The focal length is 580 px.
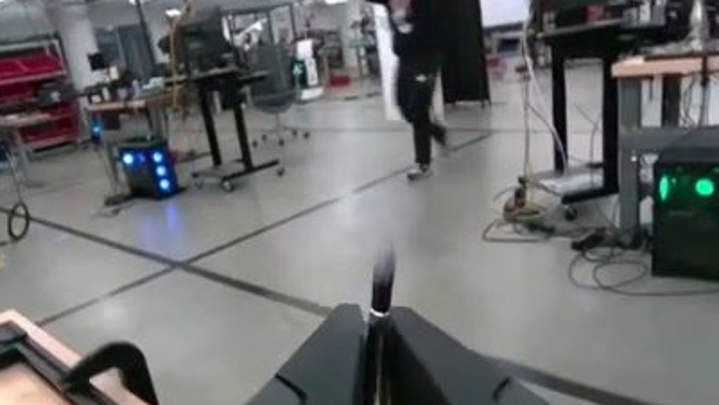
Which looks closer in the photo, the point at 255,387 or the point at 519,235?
the point at 255,387

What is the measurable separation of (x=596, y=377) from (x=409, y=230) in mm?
1657

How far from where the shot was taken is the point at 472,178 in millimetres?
4325

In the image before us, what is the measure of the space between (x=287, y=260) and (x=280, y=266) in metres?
0.09

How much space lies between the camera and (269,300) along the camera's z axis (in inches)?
108.76

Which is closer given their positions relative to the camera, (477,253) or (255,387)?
(255,387)

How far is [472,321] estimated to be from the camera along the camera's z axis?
2.38m

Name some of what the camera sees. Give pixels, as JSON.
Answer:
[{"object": "thin paintbrush", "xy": [377, 375]}]

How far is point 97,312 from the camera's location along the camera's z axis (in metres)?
2.81

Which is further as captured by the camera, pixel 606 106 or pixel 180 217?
pixel 180 217

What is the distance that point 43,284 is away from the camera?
3.28m

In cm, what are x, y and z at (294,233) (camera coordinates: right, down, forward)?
(-41.2, 20.0, 364.6)

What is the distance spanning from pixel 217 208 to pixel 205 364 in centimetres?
227.1

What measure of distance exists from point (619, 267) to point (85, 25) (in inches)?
222.33

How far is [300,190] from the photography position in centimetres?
455.1

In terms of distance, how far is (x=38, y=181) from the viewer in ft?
19.42

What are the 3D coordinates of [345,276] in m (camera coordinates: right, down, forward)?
(-0.078, 0.377, 2.931)

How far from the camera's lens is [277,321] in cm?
253.5
